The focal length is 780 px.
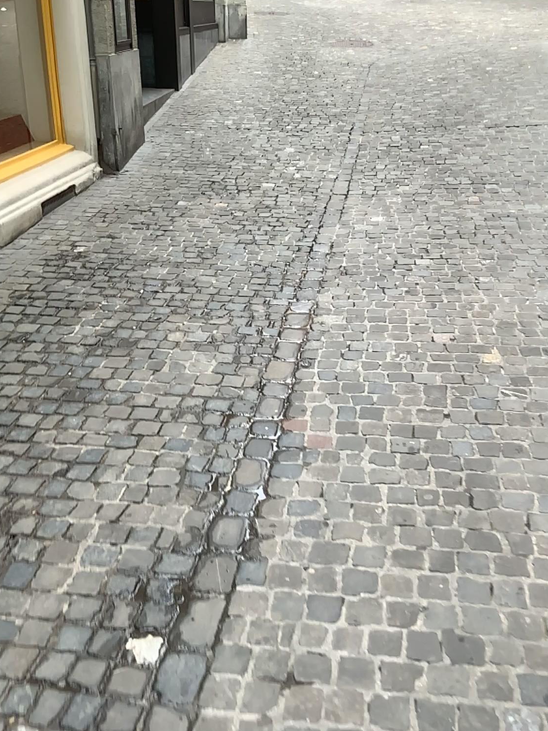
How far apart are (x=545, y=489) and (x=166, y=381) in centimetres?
156

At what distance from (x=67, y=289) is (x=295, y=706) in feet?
9.42

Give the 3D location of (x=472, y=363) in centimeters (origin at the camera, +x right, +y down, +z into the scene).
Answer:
(86, -1, 343)

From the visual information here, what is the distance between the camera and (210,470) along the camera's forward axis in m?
2.74

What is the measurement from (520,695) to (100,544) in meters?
1.23

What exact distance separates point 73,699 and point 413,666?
81 centimetres

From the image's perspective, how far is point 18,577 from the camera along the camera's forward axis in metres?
2.25

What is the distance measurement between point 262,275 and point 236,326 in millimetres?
701

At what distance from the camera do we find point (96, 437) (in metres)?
2.92

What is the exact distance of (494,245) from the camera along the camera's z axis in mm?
4798

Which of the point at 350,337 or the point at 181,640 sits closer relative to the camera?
the point at 181,640

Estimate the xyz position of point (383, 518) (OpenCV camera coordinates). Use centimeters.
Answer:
(34, 47, 248)

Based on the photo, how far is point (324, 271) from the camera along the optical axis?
4.48 m

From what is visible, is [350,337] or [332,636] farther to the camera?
[350,337]

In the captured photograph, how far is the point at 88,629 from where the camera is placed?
6.82 ft

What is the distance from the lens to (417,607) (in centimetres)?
212

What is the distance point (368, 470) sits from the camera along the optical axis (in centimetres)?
272

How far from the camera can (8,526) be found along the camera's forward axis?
2453 mm

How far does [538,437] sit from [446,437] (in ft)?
1.08

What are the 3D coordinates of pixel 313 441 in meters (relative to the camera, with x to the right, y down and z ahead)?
(0.15, 0.28, 2.90)
